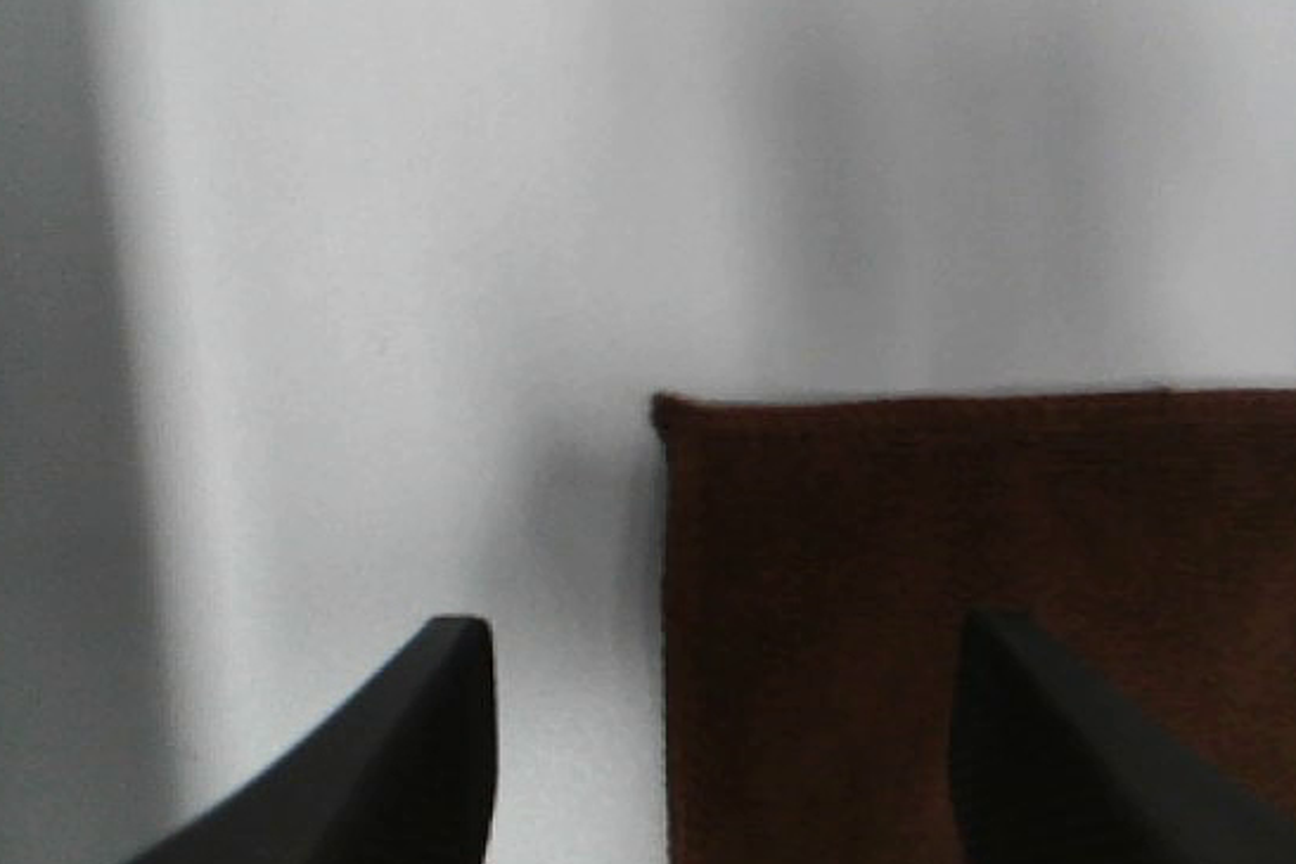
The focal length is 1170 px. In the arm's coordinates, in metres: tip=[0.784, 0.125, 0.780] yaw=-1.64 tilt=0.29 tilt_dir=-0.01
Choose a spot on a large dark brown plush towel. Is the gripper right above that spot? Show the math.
Large dark brown plush towel: at (1259, 559)
Going straight down, the gripper lands at: (719, 579)
Error right in the picture ≈ 0.079 m
Error up in the picture ≈ 0.004 m
Picture right, in the arm's axes = (cos(yaw), sin(yaw)) = (cos(-1.64), sin(-1.64)) = (-0.069, -0.998)
Picture up, in the arm's axes = (-sin(yaw), cos(yaw)) = (0.998, -0.069)
Move = error right × picture right + error up × picture up = 0.079 × (-0.069, -0.998) + 0.004 × (0.998, -0.069) = (-0.001, -0.079) m
New position = tip + move = (0.784, 0.125) + (-0.001, -0.079) = (0.783, 0.046) m
Distance to move = √((-0.001)² + (-0.079)²) = 0.079 m
Lined up (within 0.02 m)? 0.079 ≥ 0.02, so no
